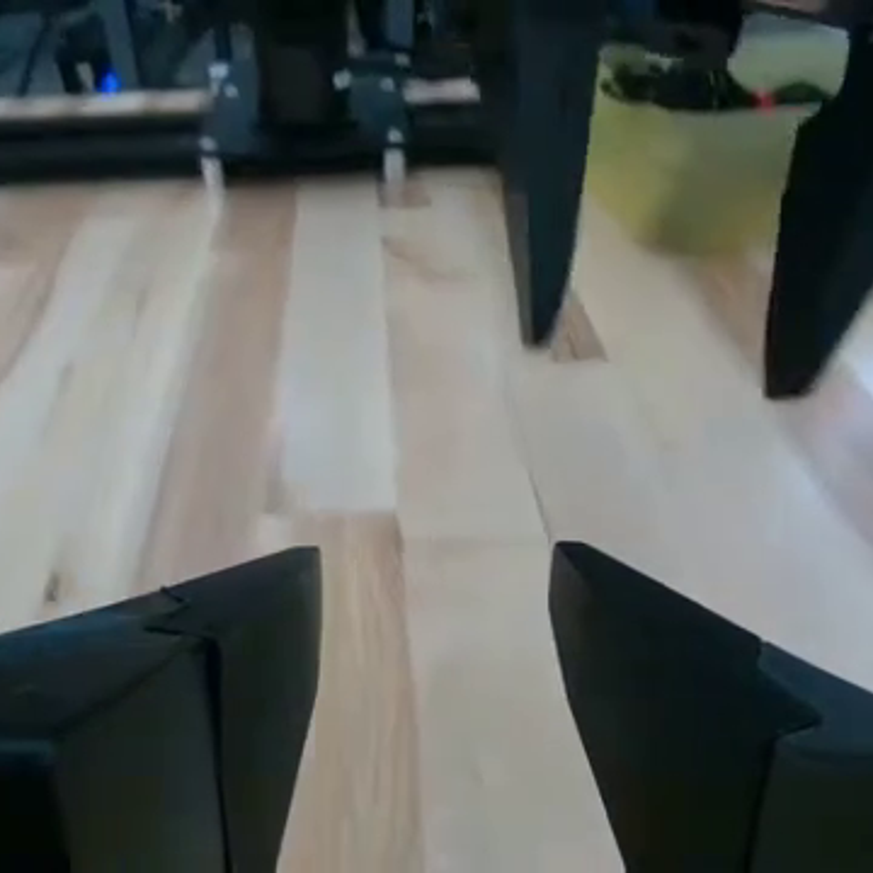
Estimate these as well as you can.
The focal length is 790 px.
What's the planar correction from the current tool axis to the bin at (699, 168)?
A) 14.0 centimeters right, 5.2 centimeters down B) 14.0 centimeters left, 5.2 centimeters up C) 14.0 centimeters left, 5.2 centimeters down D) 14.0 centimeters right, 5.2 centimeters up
D

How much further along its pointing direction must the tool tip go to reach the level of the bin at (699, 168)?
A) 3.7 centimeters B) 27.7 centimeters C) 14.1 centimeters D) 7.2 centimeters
B

